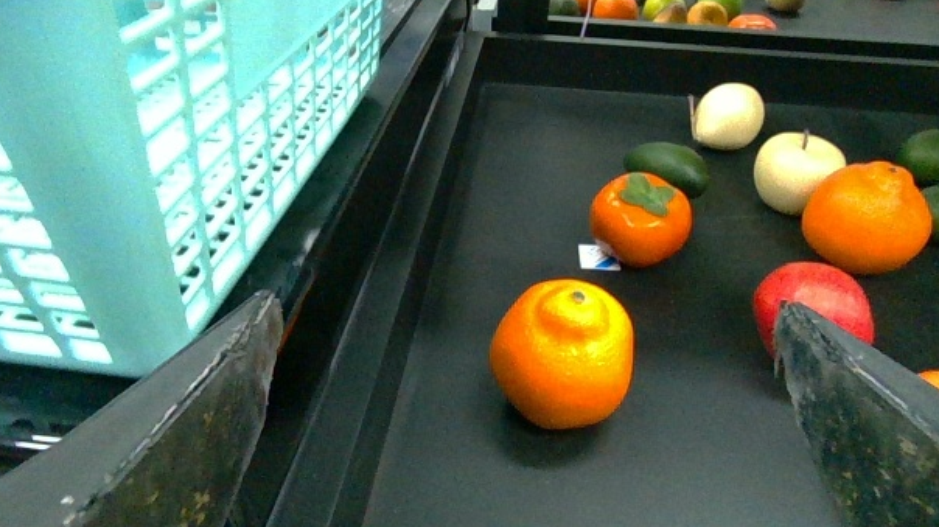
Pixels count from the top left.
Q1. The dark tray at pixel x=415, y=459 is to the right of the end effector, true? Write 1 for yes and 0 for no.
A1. 0

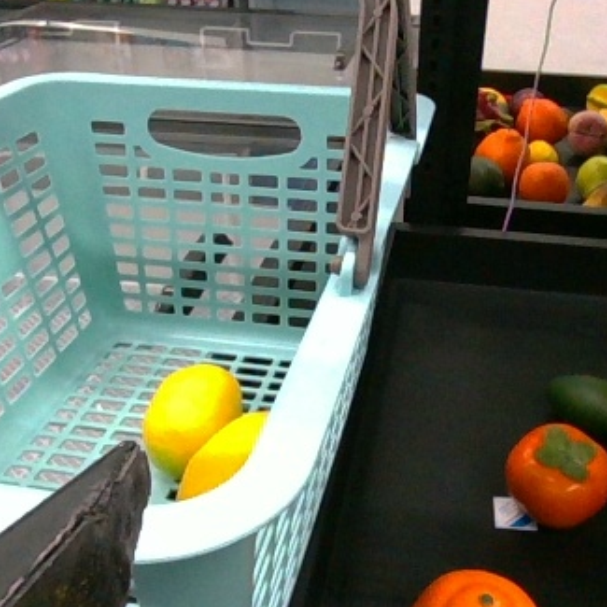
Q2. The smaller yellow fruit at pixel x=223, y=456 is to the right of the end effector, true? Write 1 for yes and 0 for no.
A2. 0

